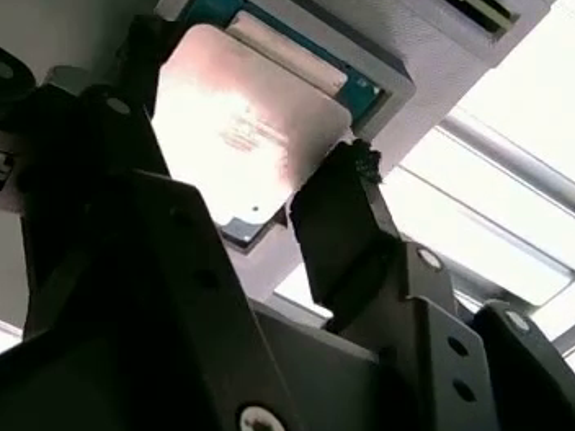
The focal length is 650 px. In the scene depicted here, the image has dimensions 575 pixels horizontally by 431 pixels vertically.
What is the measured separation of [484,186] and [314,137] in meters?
0.064

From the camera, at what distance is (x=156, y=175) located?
0.300 ft

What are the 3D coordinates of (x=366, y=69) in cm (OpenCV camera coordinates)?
(1.7, -3.2, 14.3)

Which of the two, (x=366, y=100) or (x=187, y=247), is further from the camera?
(x=366, y=100)

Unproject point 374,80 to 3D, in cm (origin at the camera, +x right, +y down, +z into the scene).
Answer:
(1.9, -3.0, 14.5)

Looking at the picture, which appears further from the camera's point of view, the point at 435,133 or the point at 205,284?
the point at 435,133

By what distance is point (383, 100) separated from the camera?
147 mm

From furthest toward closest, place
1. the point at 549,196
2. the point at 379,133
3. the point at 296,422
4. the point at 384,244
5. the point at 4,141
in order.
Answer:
the point at 549,196 > the point at 379,133 > the point at 384,244 > the point at 4,141 > the point at 296,422

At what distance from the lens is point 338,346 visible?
0.093m

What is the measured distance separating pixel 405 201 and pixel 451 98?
38 millimetres

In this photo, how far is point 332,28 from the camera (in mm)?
138

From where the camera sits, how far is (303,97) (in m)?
0.140

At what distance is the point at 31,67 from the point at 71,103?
4.8 centimetres

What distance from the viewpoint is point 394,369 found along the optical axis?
95 millimetres

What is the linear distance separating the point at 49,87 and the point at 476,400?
0.083 m

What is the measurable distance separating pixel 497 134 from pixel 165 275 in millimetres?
127

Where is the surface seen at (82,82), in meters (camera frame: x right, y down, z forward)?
(-0.038, -0.025, 0.116)

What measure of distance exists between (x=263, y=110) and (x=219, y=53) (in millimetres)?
17

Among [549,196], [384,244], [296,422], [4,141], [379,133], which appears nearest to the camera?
[296,422]

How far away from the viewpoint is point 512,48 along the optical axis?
0.146 meters

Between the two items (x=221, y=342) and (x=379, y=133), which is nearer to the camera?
(x=221, y=342)

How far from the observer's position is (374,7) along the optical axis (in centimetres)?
14.4

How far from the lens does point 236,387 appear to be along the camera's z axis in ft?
0.219
